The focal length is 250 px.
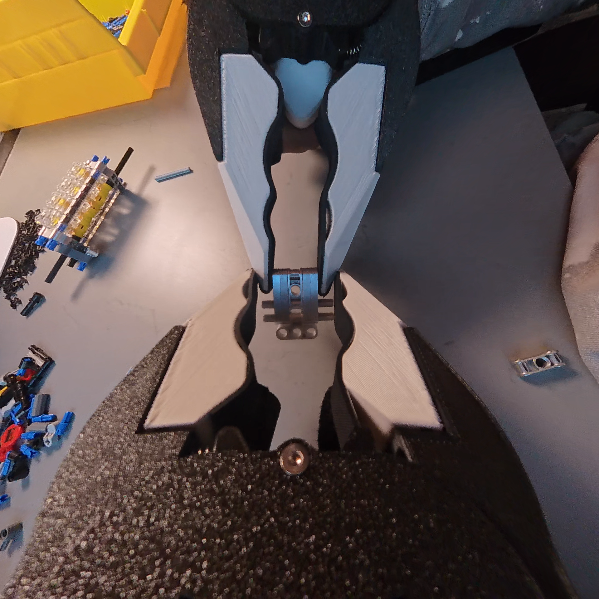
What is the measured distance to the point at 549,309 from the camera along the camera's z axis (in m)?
0.146

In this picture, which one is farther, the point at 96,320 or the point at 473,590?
the point at 96,320

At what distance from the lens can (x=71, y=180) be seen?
218 mm

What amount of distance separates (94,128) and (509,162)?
0.442 metres

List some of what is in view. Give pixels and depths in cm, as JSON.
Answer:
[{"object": "grey table", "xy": [162, 291], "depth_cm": 21.4}]

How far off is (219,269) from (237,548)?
0.617 feet

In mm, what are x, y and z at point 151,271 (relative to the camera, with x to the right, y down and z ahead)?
(-132, -25, 223)

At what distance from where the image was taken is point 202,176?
0.246 m

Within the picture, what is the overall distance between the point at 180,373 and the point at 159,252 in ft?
0.620

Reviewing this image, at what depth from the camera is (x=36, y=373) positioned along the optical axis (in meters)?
0.209

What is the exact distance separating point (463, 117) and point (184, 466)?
0.913ft

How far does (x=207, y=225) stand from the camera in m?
0.225

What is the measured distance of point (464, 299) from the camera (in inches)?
6.24

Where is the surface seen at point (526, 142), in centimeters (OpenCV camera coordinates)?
(16.3, -11.3, 18.1)

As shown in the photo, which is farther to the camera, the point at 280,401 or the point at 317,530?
the point at 280,401

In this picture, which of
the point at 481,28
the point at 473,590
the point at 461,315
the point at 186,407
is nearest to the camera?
the point at 473,590

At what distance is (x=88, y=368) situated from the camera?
0.677ft

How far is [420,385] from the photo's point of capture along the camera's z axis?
72 mm
